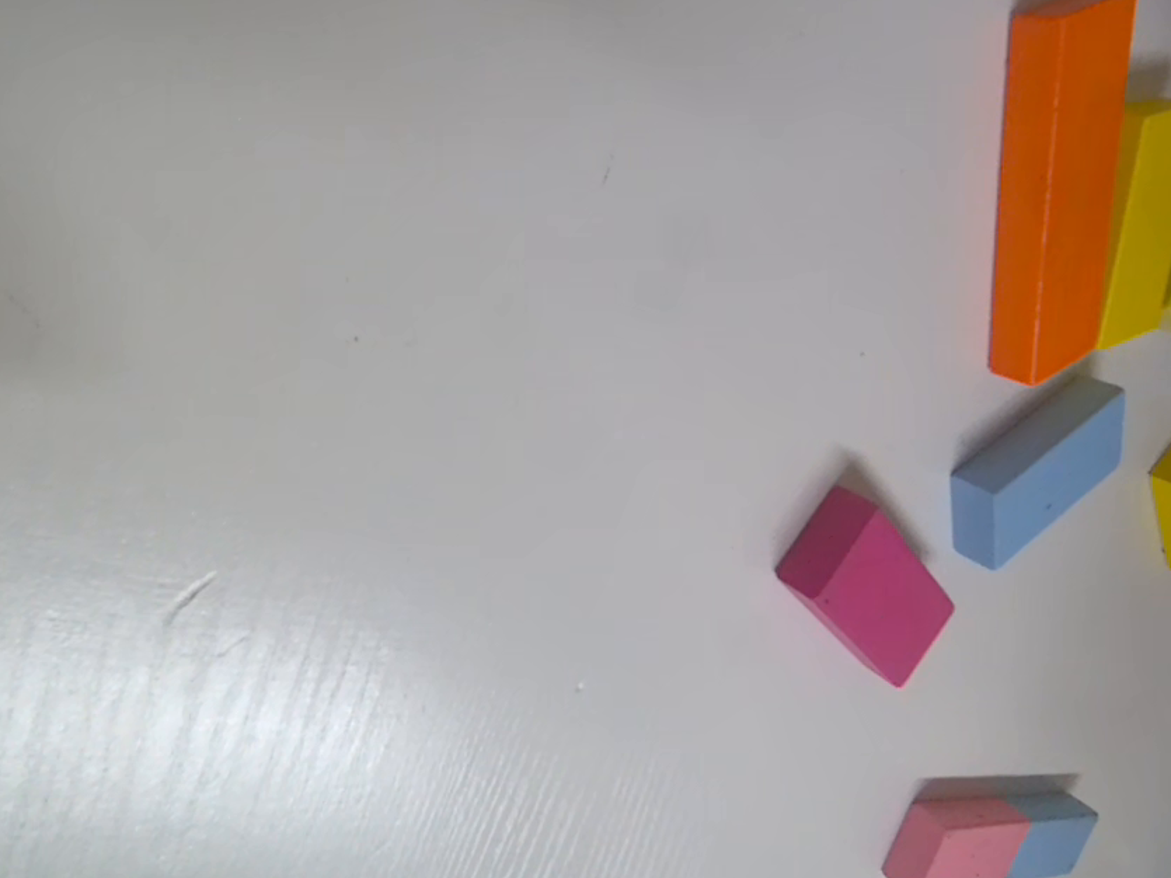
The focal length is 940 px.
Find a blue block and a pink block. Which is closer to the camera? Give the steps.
Blue block: pixel (1052, 452), depth ~ 27.4 cm
Pink block: pixel (856, 574), depth ~ 24.4 cm
Compare the depths: 24.4 < 27.4
Closer to the camera: pink block
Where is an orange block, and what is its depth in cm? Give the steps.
Location: (1072, 42)
Opposite edges: (999, 177), (1114, 189)
Size in pixels = sqrt((1114 - 999)**2 + (189 - 177)**2) = 116 px
Actual size ~ 2.9 cm
Depth = focal length * actual size / size in pixels = 940 * 2.9 / 116 = 23.5 cm
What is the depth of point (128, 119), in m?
0.137
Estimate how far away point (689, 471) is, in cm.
21.9
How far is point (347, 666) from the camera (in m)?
0.189
